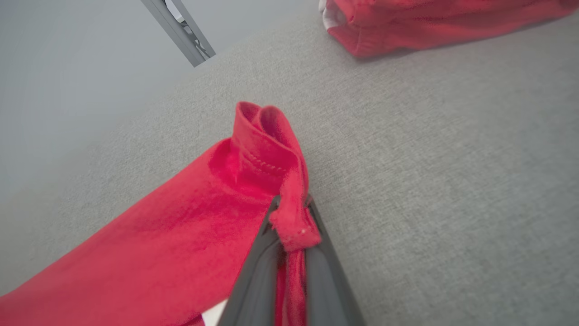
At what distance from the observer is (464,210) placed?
0.090 m

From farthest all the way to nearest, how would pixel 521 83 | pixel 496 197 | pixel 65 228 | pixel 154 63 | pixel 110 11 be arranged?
pixel 154 63
pixel 110 11
pixel 65 228
pixel 521 83
pixel 496 197

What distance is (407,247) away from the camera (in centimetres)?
9.1

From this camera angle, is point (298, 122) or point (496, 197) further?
point (298, 122)

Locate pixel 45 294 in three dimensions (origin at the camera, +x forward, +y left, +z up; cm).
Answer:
(13.8, 16.1, -7.4)

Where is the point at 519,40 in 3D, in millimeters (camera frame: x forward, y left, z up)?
(123, -135, 83)

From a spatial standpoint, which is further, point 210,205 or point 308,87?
point 308,87

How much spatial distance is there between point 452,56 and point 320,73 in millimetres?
86

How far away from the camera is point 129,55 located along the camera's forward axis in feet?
1.727

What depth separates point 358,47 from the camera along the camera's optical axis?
0.152 m

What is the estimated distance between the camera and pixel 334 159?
0.126m

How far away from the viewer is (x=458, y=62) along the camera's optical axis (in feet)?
0.430

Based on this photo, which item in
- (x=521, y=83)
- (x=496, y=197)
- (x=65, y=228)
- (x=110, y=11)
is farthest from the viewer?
(x=110, y=11)

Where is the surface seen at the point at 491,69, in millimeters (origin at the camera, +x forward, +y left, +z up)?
(120, -112, 62)

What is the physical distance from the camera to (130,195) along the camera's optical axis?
6.95 inches

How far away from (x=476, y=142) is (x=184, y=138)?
0.201 meters

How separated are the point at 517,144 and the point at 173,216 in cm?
17.7

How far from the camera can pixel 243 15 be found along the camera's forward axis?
0.528 meters

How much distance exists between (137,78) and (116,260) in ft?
1.992

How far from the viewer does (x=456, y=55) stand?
13.5 centimetres

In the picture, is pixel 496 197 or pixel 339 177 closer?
pixel 496 197

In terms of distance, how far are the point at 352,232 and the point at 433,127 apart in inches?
2.78

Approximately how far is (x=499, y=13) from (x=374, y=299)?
0.178 metres
